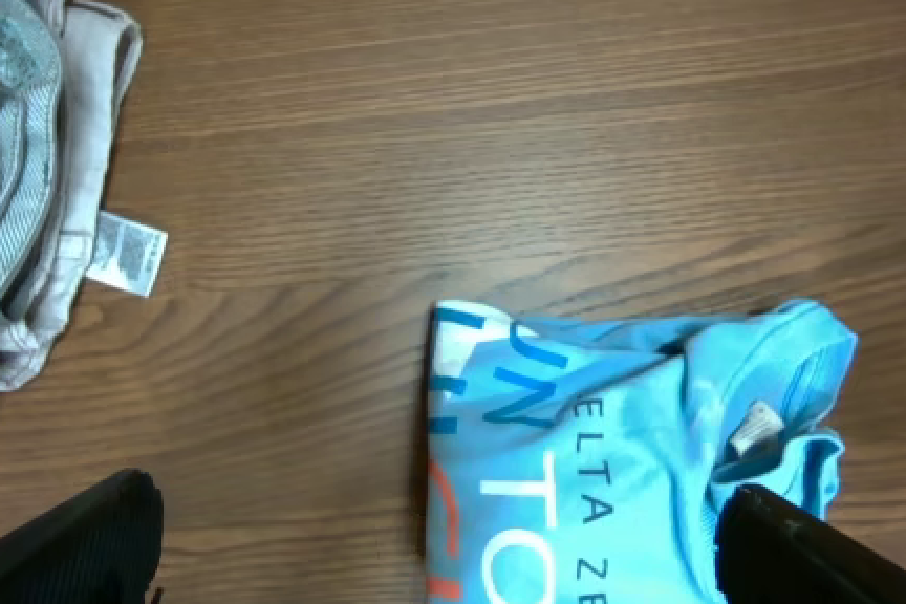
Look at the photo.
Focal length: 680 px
Operator: Fingertips to the fabric seen at x=594, y=462: how far?
Robot: About 222 mm straight-line.
Operator: if the hand moves 200 mm straight ahead, does it still fall short of the small white tag seen at x=128, y=244
Yes or no?
Robot: yes
Operator: How much left-right adjustment before the fingers are lined up with the small white tag seen at x=128, y=244?
Robot: Should be 170 mm left.
